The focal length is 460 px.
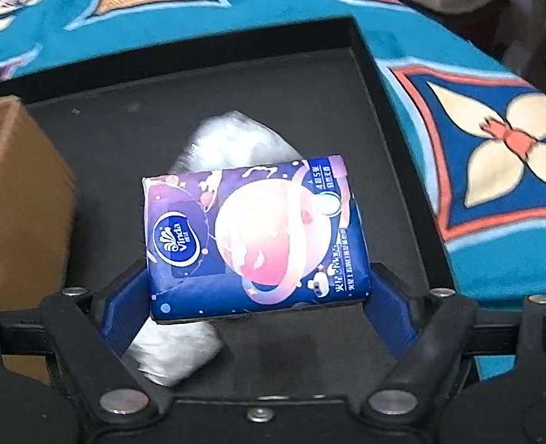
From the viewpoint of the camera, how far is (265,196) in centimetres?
13.3

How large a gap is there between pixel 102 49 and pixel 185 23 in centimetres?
8.9

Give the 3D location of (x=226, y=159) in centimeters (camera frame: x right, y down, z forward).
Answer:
(-2.8, -3.7, 27.1)

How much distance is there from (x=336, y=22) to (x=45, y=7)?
1.222 ft

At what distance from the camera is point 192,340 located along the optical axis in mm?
218

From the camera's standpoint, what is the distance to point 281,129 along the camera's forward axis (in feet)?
1.057

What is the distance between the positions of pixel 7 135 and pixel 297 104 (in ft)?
0.679

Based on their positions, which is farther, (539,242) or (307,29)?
(307,29)

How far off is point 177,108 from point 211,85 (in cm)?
3.5

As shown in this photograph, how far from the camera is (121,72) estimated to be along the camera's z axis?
35.9 cm

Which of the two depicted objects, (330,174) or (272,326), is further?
(272,326)

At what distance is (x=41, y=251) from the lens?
230mm

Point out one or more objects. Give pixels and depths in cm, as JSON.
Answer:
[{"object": "purple tissue pack", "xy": [254, 234], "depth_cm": 13.0}, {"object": "blue patterned blanket", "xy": [524, 148], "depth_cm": 29.4}, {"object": "tray", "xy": [364, 98], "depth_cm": 33.2}, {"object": "box", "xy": [2, 185], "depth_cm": 20.3}]

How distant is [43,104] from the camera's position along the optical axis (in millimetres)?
367

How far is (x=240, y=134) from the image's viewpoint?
27.6 centimetres

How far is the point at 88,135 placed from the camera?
1.116ft

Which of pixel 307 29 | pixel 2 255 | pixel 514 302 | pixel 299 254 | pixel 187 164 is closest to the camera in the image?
pixel 299 254

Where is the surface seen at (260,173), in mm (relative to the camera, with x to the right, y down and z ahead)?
(-4, -14, 135)
